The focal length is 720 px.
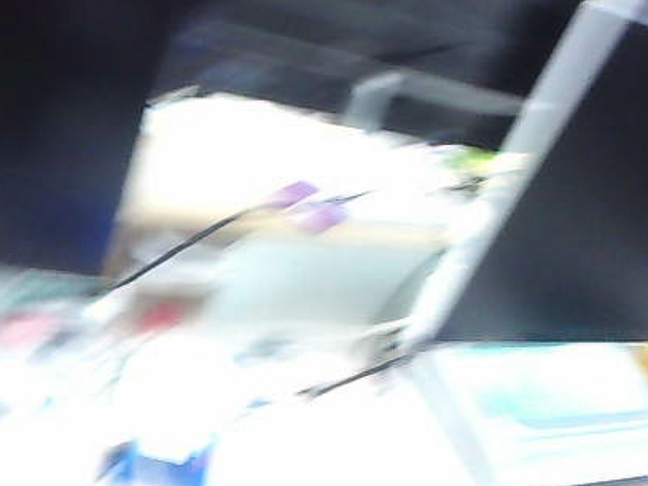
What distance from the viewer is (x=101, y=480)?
1.991 feet

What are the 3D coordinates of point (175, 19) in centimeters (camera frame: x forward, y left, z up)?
(36.2, 7.4, 11.2)

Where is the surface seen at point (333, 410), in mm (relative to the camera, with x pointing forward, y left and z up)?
(797, -11, -184)

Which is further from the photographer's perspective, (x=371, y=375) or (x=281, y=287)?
(x=371, y=375)

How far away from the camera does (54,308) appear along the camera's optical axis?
709 millimetres

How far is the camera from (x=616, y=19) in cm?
47.9

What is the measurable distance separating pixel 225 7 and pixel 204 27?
0.030 m

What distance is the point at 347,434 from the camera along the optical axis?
2.541ft

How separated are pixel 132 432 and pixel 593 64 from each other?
1.588 feet

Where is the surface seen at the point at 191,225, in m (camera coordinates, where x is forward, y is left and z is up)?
(0.754, 0.138, 0.018)

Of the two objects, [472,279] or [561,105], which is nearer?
[561,105]

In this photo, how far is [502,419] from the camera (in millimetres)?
721

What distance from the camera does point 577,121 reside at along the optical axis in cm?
52.0

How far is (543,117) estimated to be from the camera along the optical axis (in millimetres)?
525

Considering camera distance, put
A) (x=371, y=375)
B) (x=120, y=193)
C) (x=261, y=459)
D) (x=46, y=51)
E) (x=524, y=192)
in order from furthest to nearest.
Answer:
(x=371, y=375) → (x=261, y=459) → (x=524, y=192) → (x=120, y=193) → (x=46, y=51)

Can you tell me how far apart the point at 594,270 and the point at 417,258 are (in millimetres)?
225

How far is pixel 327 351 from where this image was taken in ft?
2.841

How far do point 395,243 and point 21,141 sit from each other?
0.490 meters

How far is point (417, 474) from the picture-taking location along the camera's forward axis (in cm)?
76.5

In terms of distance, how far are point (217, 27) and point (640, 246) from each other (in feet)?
1.514

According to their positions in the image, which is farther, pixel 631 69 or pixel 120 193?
pixel 631 69

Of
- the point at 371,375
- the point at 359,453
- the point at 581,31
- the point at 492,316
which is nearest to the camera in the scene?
the point at 581,31

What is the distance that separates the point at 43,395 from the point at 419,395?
398 millimetres
